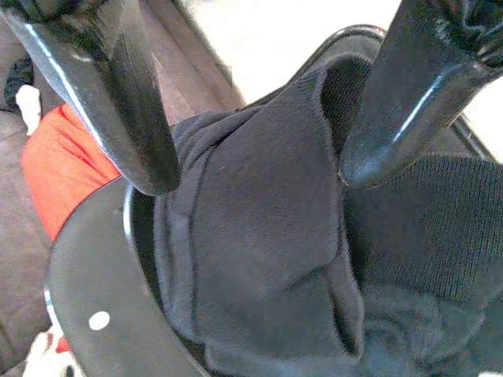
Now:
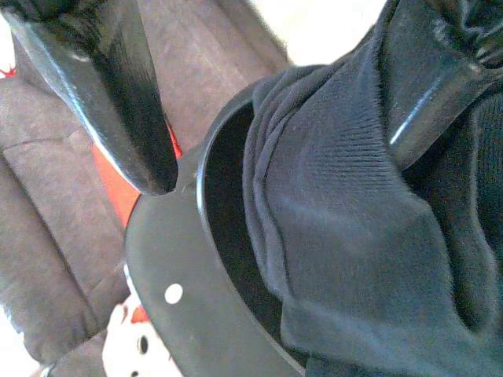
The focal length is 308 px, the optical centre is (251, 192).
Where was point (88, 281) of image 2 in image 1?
[6, 307]
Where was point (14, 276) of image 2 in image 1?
out of view
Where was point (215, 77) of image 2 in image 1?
hidden
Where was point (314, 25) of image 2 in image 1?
[257, 54]
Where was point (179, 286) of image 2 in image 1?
[106, 314]
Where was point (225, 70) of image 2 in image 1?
[168, 92]
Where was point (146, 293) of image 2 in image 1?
[68, 320]
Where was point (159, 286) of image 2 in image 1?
[84, 313]
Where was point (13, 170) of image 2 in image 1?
out of view
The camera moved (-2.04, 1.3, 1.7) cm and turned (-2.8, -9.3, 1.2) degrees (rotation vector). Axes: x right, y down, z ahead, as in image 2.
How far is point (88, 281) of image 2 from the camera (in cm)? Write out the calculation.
Same point in image 1: (6, 307)
Lens distortion: small
With the camera's turn undone = (6, 307) rotated by (2.8, 9.3, -1.2) degrees = (84, 283)
Parallax in x = 84 - 88 = -4 px, too small to triangulate
Depth by eye ≈ 85.1 cm
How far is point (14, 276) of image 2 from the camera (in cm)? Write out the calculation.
Same point in image 1: out of view, so can't triangulate
Depth by eye ≈ 81.7 cm
